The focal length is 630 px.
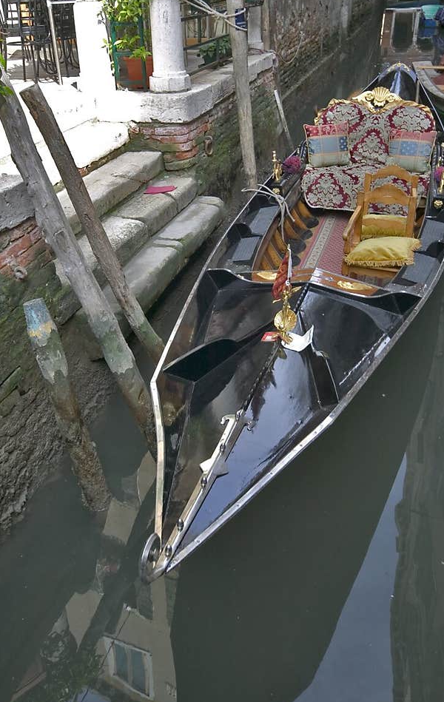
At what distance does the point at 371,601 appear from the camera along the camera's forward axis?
2.66 metres

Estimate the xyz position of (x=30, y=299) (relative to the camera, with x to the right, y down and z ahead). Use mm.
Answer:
(-915, -245, 2974)

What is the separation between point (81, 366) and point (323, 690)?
1.91 metres

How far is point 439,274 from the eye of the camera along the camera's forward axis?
3.73 m

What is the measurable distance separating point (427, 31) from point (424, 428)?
1913cm

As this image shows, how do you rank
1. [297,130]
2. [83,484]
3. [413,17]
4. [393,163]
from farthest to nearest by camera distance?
1. [413,17]
2. [297,130]
3. [393,163]
4. [83,484]

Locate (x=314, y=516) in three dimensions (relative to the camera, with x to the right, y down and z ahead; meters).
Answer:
(0.43, 0.77, 3.01)

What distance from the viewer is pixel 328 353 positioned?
2990 mm

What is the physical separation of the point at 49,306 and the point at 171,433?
104cm

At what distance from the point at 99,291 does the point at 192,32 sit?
662cm

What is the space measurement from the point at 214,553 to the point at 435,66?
8449mm

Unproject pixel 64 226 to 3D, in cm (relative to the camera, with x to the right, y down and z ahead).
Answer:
(-74, -59, 292)

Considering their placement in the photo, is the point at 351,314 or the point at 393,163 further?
the point at 393,163

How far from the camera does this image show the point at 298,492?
3.06 metres

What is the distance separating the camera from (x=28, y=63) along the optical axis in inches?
262

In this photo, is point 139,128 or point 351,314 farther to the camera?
point 139,128

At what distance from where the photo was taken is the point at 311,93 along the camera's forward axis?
10660 millimetres

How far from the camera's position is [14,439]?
2933 mm

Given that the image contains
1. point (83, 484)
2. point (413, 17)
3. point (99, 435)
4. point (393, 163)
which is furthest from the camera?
point (413, 17)

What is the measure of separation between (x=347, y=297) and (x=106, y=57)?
9.66 feet

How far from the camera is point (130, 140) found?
4.89m

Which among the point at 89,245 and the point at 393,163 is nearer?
the point at 89,245

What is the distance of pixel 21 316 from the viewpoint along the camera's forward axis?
298cm
